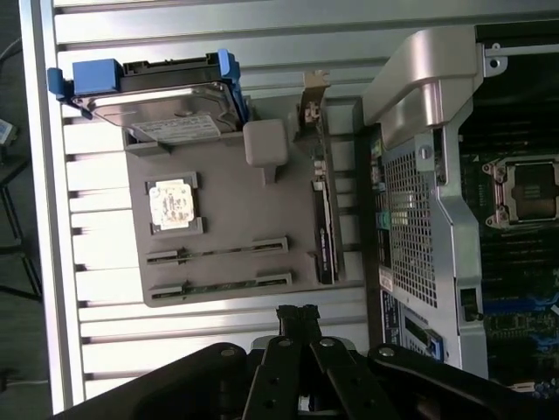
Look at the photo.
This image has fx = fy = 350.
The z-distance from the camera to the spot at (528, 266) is 35.6 cm.
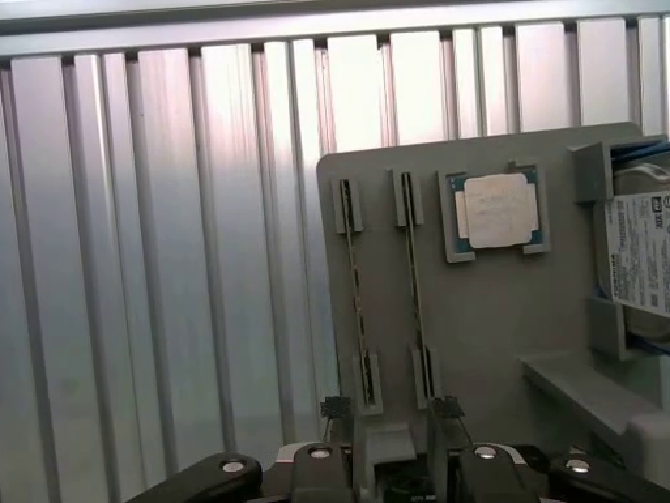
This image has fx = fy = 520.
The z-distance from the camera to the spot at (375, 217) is 32.1 cm.
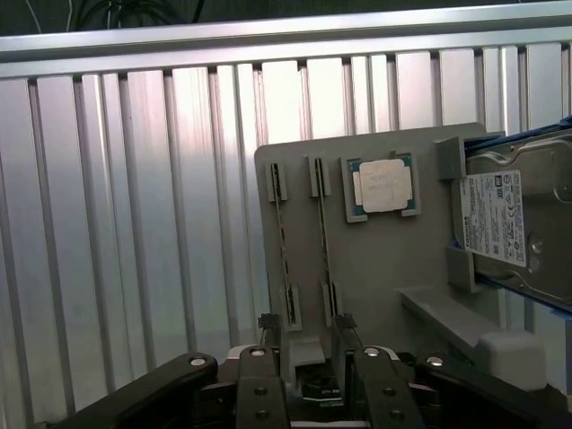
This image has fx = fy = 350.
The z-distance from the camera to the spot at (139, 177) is 31.8 cm.
